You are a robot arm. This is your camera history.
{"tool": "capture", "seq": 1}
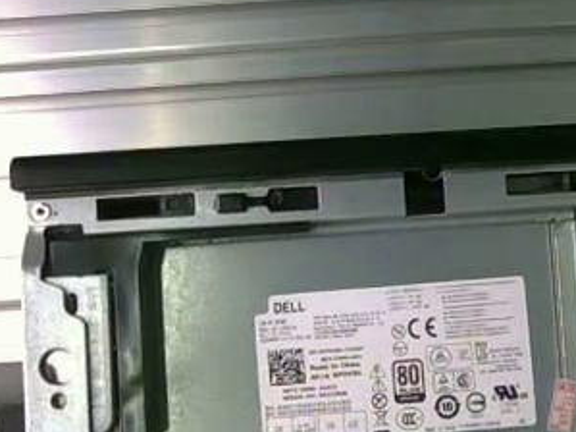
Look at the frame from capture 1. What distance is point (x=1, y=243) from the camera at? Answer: 389 millimeters
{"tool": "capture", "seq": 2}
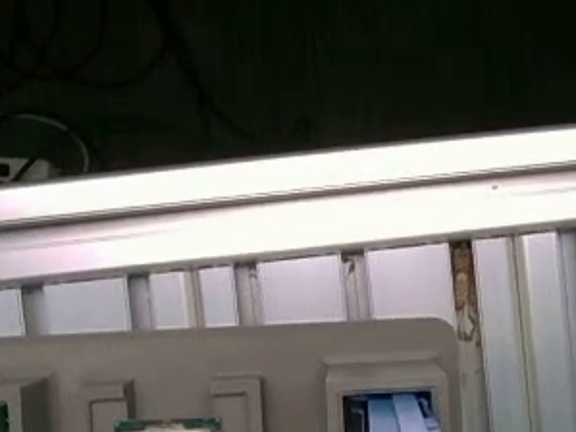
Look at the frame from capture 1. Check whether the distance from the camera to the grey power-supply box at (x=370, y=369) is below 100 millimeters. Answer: no
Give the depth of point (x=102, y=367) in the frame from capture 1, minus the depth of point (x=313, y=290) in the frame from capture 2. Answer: -76 millimeters
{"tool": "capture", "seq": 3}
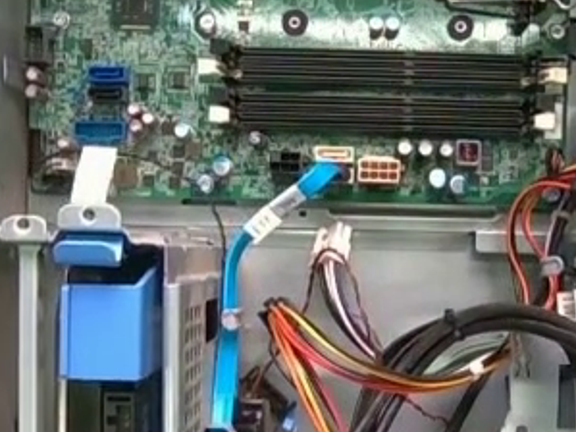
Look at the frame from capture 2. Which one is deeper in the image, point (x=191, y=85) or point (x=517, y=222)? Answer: point (x=191, y=85)
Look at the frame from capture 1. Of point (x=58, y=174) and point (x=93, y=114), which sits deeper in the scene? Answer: point (x=93, y=114)
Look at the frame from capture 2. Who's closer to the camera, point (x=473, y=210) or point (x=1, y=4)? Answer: point (x=473, y=210)
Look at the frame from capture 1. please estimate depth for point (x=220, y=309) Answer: 216 millimeters
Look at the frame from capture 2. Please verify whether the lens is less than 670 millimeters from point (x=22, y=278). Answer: yes
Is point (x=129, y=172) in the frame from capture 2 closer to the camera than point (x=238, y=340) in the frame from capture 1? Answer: no
